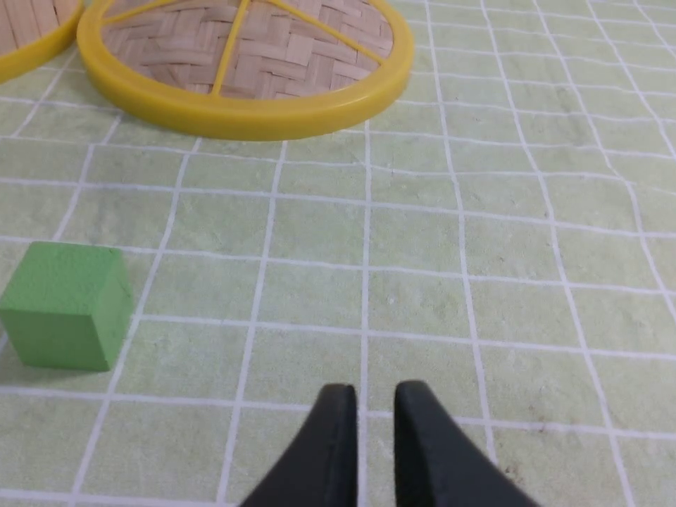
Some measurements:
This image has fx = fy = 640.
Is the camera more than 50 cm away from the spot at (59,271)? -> no
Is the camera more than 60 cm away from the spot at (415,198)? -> no
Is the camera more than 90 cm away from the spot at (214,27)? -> no
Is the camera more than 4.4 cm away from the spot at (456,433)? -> yes
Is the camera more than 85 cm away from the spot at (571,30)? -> no
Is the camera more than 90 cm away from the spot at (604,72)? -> no
